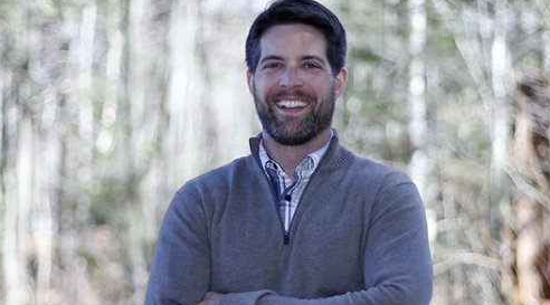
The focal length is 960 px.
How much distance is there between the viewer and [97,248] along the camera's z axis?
18455mm

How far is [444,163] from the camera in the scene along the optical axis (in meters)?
11.0

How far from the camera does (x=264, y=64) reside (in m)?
2.42

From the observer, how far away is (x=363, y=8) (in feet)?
52.3

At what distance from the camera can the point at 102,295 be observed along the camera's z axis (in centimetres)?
1725

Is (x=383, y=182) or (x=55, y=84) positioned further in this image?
(x=55, y=84)

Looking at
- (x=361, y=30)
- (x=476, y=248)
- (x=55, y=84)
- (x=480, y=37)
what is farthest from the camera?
(x=55, y=84)

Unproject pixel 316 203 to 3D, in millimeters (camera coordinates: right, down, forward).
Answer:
(102, 125, 2339)

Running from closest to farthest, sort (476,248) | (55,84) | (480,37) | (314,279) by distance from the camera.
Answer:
(314,279)
(476,248)
(480,37)
(55,84)

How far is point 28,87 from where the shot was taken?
17242 mm

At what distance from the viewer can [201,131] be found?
28439 mm

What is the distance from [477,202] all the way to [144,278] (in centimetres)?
650

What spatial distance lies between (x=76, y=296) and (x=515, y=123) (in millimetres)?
10683

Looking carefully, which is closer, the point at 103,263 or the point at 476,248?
the point at 476,248

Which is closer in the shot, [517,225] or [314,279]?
[314,279]

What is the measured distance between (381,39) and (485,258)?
7.51 metres

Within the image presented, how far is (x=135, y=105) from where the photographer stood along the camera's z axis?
1828 centimetres

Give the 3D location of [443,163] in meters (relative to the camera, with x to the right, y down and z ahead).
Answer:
(1.93, 0.13, 10.96)

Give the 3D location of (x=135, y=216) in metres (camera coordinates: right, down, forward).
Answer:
(-2.12, 0.97, 14.70)

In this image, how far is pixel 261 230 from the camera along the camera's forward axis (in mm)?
2325

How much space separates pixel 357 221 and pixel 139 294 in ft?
41.8

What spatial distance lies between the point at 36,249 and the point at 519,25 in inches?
451

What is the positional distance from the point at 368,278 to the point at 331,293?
3.8 inches
